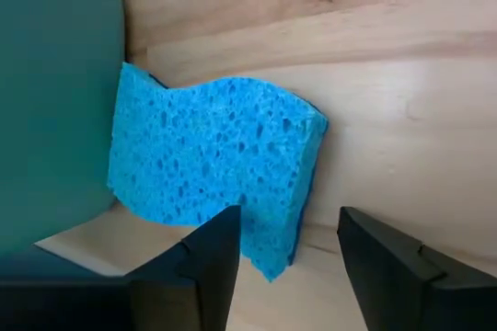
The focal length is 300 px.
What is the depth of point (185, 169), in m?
0.13
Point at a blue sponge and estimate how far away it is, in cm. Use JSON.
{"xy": [217, 141], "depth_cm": 11.6}
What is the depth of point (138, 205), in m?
0.14
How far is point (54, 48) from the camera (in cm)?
12.4
